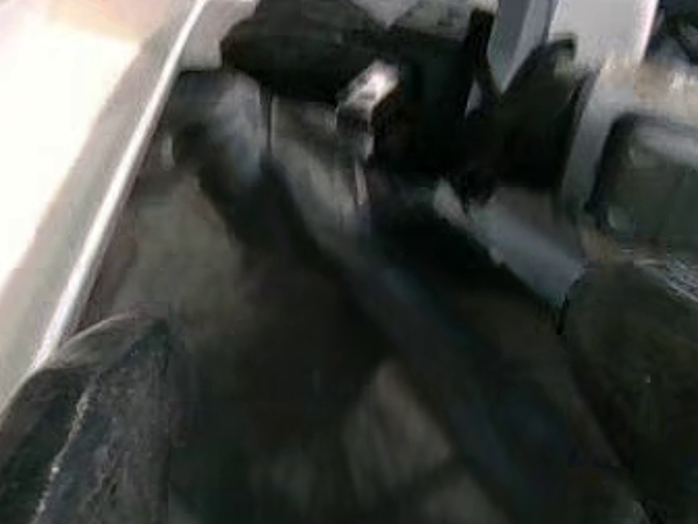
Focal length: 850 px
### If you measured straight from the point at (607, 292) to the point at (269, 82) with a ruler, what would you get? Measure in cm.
~23.8cm.

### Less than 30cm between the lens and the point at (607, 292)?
Yes.

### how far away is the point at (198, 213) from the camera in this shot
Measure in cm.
~25.8cm.

